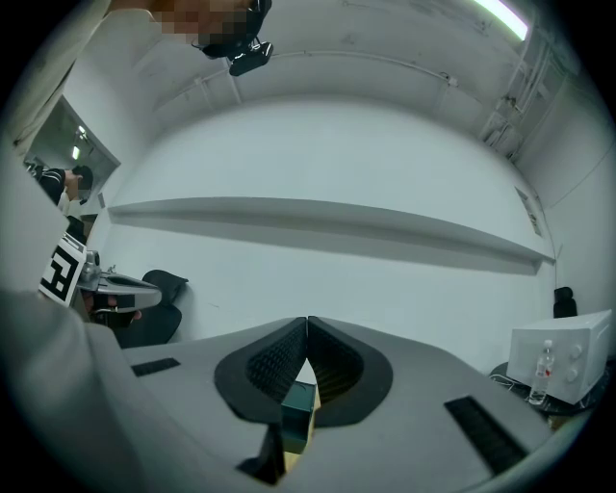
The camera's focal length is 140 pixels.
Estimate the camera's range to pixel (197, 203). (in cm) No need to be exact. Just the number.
72

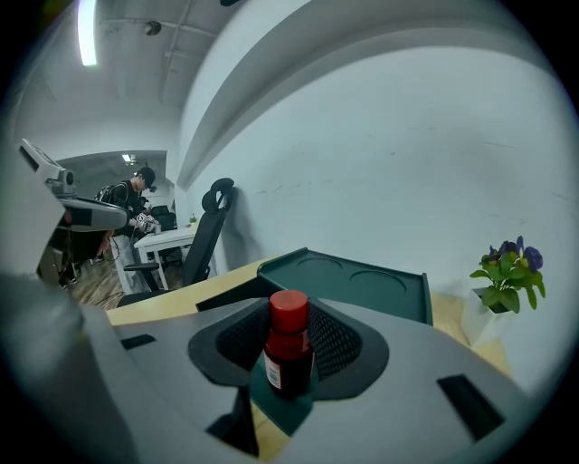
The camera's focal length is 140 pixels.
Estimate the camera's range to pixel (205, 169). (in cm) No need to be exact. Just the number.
106

